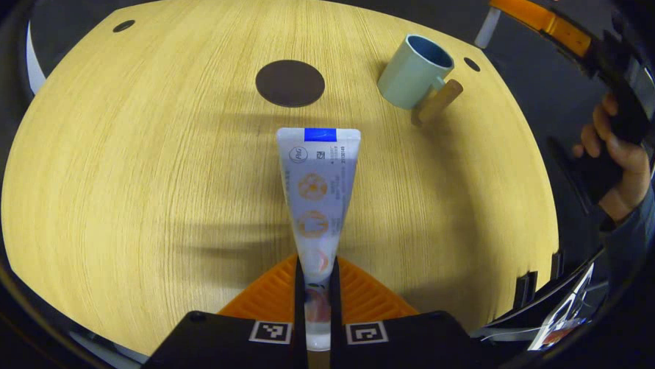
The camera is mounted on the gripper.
Which is the more distant of the spot at 503,178 and the toothpaste located at 317,197?
A. the toothpaste located at 317,197 B. the spot at 503,178
-> B.
how far away is the counter located at 140,168 from the camera in this shot
A. 0.533 m B. 0.257 m C. 0.370 m D. 0.178 m
-> D.
Tell me how far into the scene the cup located at 416,72 sits, measured from the camera.
A. 0.328 m B. 0.234 m C. 0.460 m
-> B.
I want the one farther from the camera, the spot at 175,169 or the spot at 485,241.
A. the spot at 485,241 B. the spot at 175,169
-> A.
Distance of the coaster located at 290,83 from camera < 0.18 m?
A. Yes B. No
-> B.
